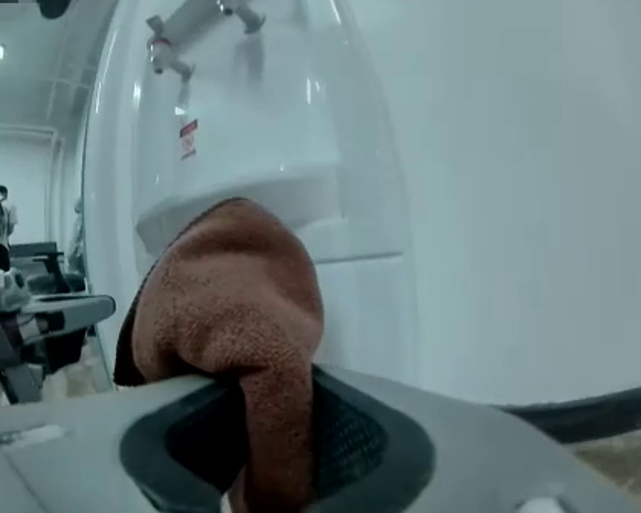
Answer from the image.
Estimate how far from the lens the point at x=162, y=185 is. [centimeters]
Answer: 23.6
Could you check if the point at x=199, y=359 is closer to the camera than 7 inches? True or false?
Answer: True
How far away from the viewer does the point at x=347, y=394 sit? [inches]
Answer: 2.9
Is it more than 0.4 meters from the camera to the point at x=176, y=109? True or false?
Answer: False
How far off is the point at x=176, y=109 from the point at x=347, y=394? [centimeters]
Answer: 33.6
